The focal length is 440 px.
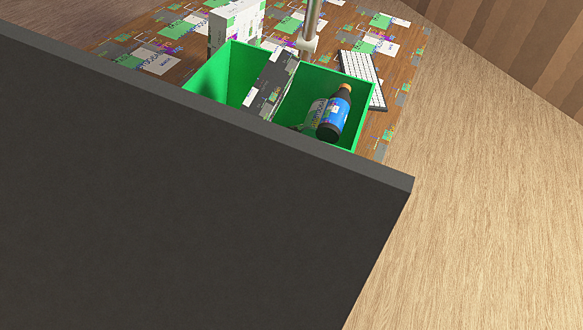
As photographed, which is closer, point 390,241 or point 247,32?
point 247,32

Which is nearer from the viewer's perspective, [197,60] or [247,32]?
[247,32]

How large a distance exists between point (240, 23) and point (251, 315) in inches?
34.94

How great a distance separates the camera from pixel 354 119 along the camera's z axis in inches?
47.18

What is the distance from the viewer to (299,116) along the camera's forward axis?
4.086ft

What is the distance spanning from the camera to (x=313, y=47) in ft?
4.59

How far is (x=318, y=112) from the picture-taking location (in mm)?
1070

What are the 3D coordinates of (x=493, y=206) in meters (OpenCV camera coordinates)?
(1.040, 0.214, 2.279)

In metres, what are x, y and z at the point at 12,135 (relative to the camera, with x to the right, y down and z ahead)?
(-0.304, -0.033, 0.482)

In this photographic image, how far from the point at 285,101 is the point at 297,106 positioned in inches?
1.38

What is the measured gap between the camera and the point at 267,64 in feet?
3.19

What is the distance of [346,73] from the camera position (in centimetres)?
153.8

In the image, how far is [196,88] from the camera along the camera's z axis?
1037 mm

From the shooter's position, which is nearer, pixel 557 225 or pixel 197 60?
pixel 197 60

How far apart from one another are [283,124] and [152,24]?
693 millimetres

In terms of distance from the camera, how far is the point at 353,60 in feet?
5.29

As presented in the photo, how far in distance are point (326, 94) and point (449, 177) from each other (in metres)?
1.46
